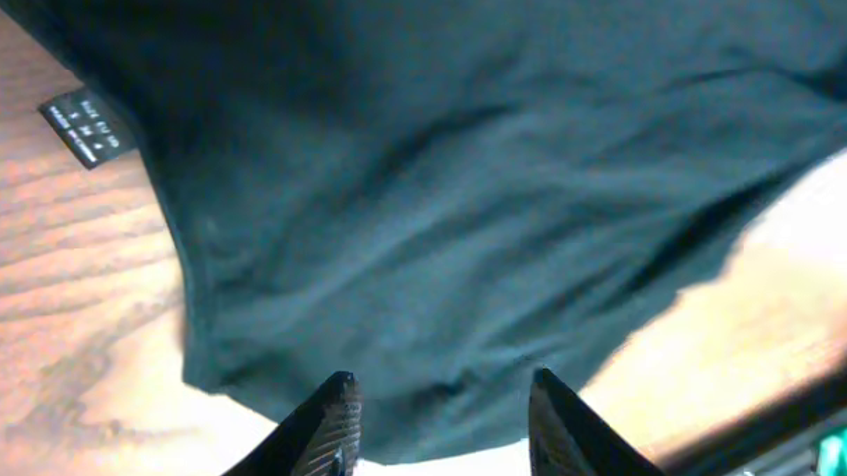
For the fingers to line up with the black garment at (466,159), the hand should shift 12 mm to the right.
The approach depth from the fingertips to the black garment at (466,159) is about 91 mm.
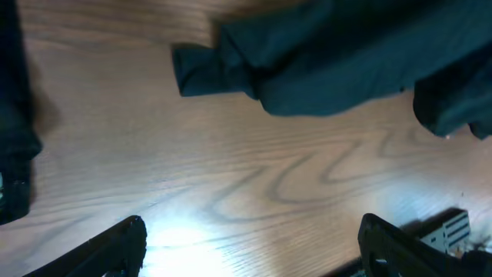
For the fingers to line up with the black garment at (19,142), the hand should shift 182 mm to the left.
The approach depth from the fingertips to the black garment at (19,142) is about 105 mm.
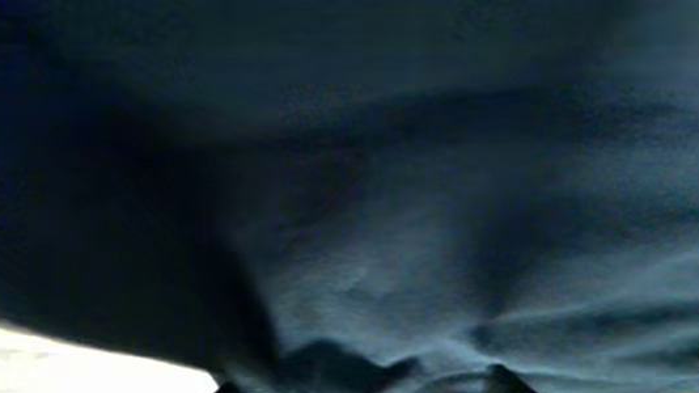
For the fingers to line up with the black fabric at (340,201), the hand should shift 4 mm to the left.
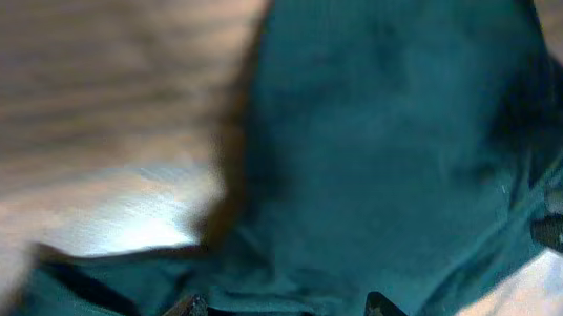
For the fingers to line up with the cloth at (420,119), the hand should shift 88 mm to the right.
